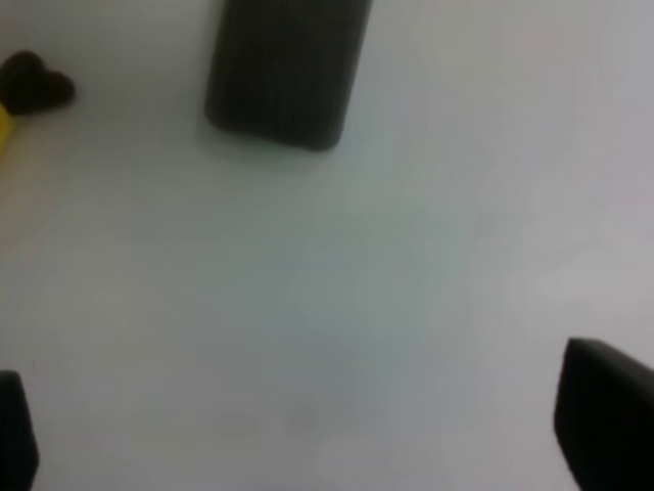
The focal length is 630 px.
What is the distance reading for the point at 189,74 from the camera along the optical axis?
252 mm

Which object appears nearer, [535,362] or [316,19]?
[316,19]

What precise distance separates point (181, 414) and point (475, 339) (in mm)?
135

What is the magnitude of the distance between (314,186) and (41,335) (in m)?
0.13

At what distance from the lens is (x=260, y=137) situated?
256 mm

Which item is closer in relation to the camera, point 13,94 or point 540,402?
point 13,94

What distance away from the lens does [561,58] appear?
25.4 cm

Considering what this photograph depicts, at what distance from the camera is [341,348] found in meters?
0.28

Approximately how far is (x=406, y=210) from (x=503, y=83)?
0.06 metres

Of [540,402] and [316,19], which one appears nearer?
[316,19]

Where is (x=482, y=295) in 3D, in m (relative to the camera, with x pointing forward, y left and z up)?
(0.272, -0.065, -0.016)

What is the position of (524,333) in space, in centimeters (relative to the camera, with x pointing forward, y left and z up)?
(27.7, -8.4, -3.3)

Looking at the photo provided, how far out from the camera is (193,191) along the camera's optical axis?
0.26m

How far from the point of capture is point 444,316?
27.4cm

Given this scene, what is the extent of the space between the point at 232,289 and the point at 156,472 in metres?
0.09

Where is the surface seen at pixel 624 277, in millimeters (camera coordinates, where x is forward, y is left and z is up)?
(273, -126, -8)

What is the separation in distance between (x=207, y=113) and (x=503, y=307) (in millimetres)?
149

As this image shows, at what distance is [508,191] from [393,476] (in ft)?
0.46

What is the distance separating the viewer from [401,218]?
265 millimetres

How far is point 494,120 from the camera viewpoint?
258 millimetres

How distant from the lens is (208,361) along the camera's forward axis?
10.86 inches
